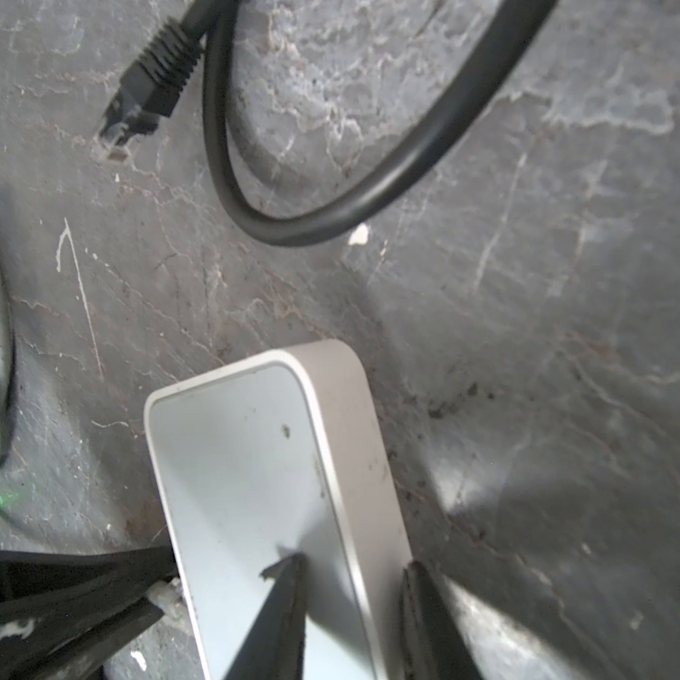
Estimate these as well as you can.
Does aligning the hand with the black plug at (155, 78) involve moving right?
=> Nope
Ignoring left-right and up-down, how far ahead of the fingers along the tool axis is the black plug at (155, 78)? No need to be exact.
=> 7 centimetres
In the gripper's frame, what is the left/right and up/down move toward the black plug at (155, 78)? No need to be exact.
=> Left 5 centimetres and up 10 centimetres
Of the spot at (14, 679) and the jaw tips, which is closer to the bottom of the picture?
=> The spot at (14, 679)
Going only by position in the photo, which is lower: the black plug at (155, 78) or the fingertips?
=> The fingertips
